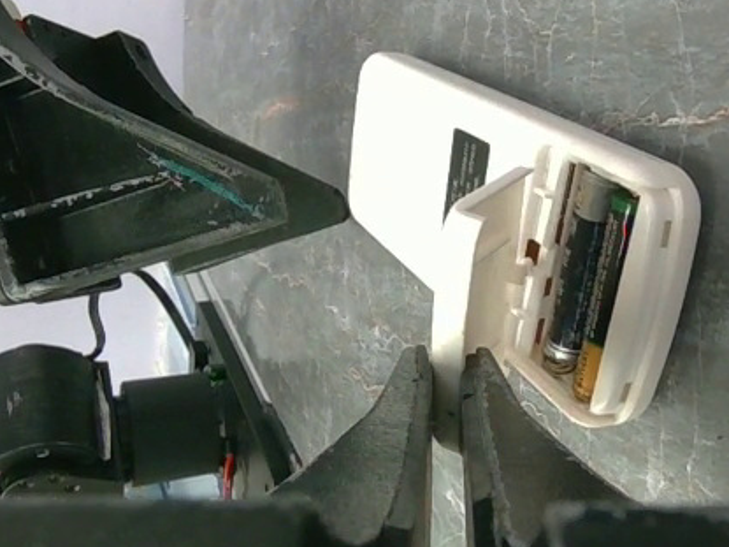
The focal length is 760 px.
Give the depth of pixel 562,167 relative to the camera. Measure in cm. 14.6 centimetres
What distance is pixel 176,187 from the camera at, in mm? 238 millimetres
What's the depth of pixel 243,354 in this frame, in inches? 18.8 inches
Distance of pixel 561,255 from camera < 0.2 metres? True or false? true
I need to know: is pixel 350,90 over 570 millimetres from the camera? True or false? false
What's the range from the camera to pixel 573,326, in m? 0.149 metres
